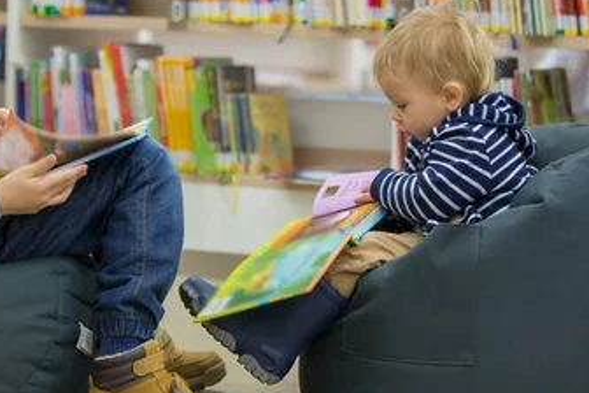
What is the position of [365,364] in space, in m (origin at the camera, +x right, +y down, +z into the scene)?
(0.11, 0.27, 2.42)

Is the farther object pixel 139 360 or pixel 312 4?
pixel 312 4

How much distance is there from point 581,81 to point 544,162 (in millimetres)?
2123

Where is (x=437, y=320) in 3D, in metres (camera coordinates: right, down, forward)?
(0.22, 0.19, 2.36)

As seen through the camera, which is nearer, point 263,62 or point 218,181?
point 218,181

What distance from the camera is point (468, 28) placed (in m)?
2.54

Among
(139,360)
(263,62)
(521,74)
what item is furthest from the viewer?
(263,62)

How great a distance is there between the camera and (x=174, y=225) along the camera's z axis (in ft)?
7.79

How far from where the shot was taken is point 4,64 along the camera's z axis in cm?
489

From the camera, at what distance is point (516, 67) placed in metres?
4.05

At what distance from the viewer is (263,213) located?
13.7ft

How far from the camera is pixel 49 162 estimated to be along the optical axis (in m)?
2.27

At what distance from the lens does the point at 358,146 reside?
176 inches

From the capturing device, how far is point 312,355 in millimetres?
2511

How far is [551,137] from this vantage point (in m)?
2.71

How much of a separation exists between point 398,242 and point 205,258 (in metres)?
1.92

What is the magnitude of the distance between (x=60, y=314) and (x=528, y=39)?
78.5 inches

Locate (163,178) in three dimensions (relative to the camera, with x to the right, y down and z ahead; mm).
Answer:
(-209, -29, 2384)

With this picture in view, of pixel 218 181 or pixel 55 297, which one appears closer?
pixel 55 297

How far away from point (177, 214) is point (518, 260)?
1.78 ft

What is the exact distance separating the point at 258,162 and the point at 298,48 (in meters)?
5.12

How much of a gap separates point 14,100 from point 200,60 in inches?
22.6

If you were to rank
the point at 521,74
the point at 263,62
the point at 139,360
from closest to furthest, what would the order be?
the point at 139,360 → the point at 521,74 → the point at 263,62
